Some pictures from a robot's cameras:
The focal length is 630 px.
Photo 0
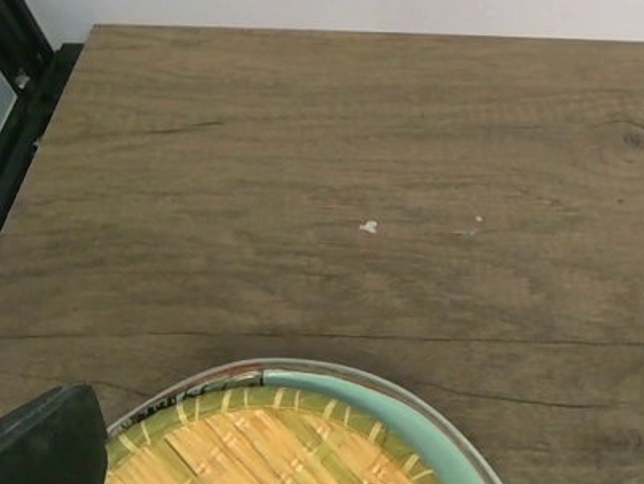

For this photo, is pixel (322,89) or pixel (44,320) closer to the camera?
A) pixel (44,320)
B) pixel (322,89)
A
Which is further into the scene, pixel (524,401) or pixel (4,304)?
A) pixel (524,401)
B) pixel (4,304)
B
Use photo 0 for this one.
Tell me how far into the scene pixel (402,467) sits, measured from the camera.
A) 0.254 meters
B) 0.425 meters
A
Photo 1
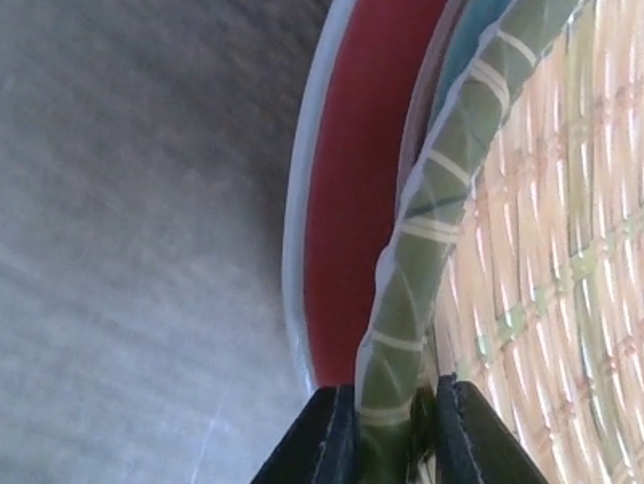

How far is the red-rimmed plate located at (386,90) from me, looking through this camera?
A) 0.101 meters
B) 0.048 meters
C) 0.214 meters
A
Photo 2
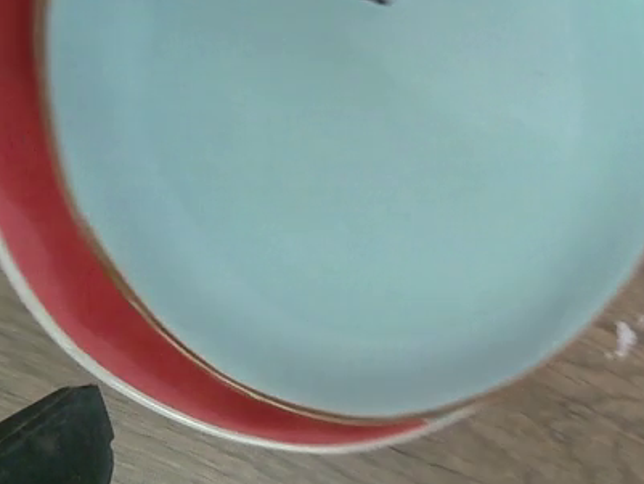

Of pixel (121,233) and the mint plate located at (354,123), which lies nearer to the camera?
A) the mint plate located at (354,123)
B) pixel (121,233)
B
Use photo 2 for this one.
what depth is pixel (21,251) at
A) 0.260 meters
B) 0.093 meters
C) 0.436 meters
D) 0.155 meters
D
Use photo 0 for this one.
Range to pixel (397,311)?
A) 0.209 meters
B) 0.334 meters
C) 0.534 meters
B
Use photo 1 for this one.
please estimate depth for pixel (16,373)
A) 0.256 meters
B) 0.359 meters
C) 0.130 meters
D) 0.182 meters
C
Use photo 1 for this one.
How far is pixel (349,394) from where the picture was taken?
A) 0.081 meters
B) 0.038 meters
A
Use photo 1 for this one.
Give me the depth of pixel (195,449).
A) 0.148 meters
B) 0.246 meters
A
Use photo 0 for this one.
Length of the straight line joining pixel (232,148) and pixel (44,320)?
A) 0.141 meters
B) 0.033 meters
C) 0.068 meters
A
